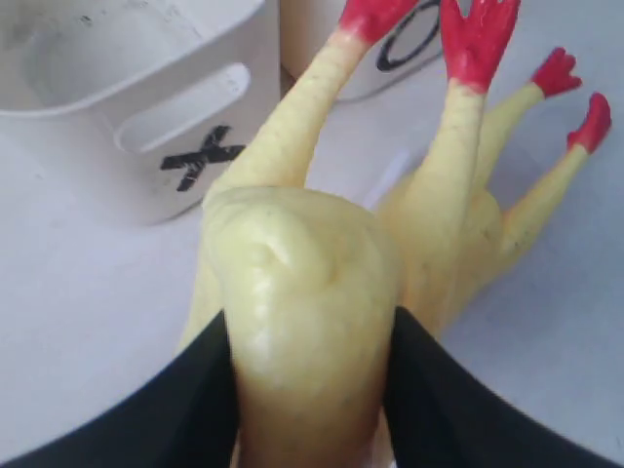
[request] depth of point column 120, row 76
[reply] 39.8 centimetres.
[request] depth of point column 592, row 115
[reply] 32.8 centimetres.
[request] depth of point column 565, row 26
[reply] 43.7 centimetres.
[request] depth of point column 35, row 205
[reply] 34.8 centimetres.
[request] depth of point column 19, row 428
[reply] 28.5 centimetres.
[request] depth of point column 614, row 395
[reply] 29.8 centimetres.
